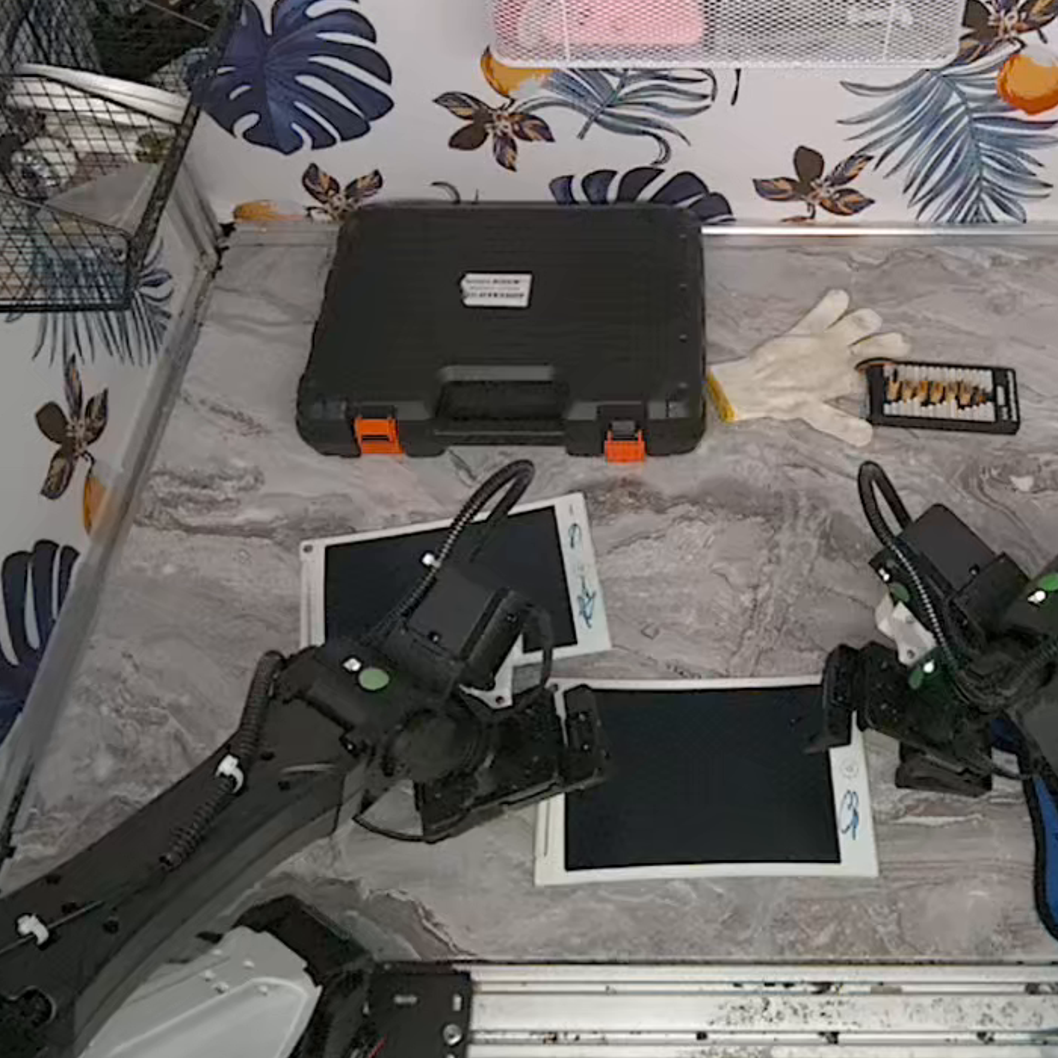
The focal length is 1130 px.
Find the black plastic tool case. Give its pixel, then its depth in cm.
(487, 327), 108.2 cm
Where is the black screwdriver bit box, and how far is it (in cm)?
(986, 399), 108.1 cm
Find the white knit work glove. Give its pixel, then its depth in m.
(812, 371), 1.121 m
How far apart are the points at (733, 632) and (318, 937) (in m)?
0.395
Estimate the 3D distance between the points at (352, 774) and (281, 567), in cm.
47.4
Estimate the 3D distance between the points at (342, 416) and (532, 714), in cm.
37.6
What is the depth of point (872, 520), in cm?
70.9
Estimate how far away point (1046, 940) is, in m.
0.802
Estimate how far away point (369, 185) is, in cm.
124.5
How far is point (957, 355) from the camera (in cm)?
114.2
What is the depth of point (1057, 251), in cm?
123.9
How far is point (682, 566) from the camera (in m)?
0.991
